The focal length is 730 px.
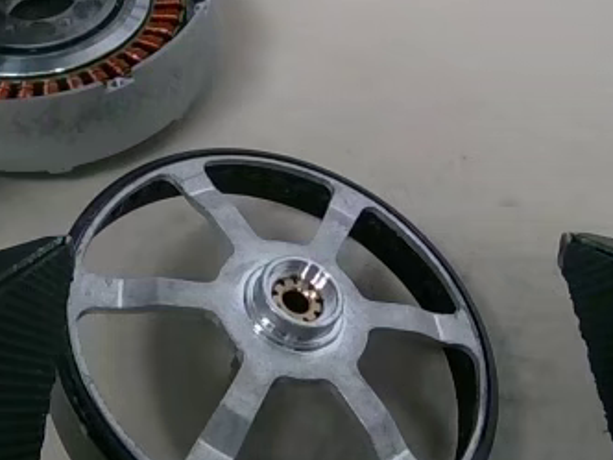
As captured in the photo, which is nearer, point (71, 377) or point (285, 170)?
point (71, 377)

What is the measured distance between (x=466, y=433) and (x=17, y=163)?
0.398 feet

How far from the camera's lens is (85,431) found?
10.8 centimetres

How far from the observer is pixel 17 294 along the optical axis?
3.09 inches

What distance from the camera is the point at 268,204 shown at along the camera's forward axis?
0.595 ft

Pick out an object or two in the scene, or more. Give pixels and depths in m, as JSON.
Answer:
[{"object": "motor housing", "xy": [39, 48], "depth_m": 0.180}, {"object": "spoked rotor", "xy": [279, 355], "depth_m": 0.127}]

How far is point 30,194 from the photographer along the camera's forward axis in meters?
0.180

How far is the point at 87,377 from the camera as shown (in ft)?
0.364

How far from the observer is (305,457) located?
14.7 centimetres

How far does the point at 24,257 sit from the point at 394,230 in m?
0.091

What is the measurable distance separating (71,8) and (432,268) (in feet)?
0.389

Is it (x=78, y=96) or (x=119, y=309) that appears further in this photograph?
(x=78, y=96)

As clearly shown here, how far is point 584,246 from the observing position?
0.101 metres

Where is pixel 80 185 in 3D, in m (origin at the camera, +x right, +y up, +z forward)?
(-0.058, 0.011, 0.183)

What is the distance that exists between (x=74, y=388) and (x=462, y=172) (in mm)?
118

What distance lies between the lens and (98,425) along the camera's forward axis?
108mm

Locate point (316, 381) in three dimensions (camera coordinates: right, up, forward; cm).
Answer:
(0.2, -2.6, 12.8)

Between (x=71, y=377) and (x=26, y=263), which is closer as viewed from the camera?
(x=26, y=263)
